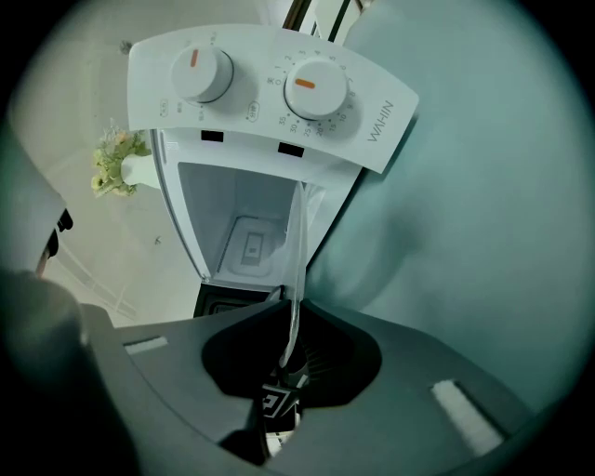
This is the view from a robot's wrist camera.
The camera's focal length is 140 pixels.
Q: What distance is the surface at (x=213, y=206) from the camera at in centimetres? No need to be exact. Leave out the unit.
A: 26
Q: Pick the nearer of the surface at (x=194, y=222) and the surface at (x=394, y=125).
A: surface at (x=394, y=125)
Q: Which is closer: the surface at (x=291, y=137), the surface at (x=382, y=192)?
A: surface at (x=291, y=137)
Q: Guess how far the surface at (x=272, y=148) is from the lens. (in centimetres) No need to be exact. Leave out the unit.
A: 12
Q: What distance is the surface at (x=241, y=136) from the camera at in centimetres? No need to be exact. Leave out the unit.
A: 11
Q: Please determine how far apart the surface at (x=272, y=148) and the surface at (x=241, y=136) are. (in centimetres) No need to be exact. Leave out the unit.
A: 3
